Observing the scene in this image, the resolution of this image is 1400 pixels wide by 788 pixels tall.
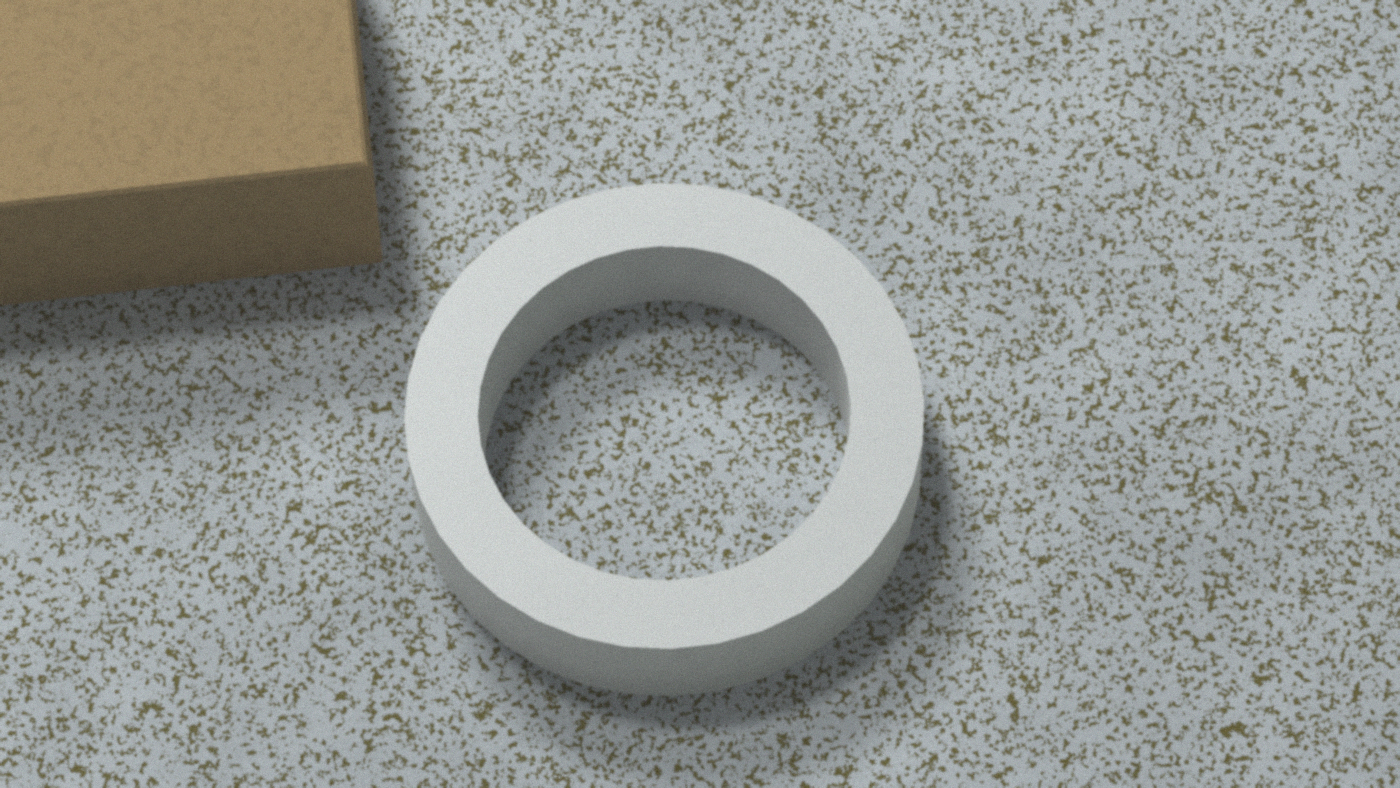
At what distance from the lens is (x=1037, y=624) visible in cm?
96.5

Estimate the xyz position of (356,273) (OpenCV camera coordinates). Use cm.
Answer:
(-7.3, -2.6, 100.4)

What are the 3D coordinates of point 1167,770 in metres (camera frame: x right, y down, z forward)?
(0.094, 0.076, 0.950)

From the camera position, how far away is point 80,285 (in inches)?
39.27

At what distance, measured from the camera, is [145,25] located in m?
0.98

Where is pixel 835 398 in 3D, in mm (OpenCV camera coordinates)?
(28, 1, 988)

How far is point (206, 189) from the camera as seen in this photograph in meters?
0.97

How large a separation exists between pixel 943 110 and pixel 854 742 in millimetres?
149

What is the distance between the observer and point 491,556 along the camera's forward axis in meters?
0.95

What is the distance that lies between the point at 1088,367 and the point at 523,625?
5.32 inches

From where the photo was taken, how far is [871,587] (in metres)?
0.96

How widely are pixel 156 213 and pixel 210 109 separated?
0.02 meters

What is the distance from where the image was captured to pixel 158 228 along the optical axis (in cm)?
98.0

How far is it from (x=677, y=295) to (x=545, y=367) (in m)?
0.03

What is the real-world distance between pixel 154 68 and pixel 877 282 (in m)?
0.16

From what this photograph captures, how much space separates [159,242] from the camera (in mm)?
985

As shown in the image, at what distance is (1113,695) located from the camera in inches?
37.71

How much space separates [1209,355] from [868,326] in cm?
7.6
